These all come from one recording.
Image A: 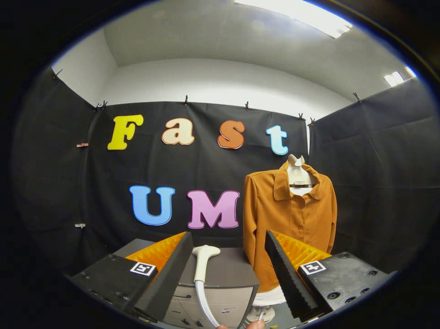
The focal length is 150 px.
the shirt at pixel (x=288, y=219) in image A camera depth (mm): 450
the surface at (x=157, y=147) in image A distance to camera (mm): 971
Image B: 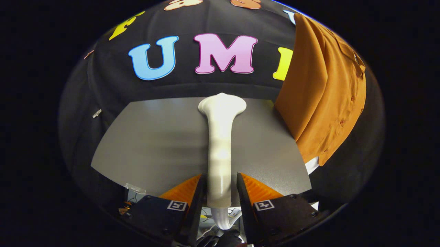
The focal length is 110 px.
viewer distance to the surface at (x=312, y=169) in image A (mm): 515
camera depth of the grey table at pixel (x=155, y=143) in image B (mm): 196
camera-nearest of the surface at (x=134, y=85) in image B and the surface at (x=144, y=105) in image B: surface at (x=144, y=105) in image B
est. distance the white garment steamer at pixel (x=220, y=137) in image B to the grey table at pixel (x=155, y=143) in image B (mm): 135
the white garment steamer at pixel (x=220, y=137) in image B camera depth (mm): 176
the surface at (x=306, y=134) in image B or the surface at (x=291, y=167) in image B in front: surface at (x=291, y=167) in image B
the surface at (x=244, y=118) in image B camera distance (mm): 250
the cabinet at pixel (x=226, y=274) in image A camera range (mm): 366
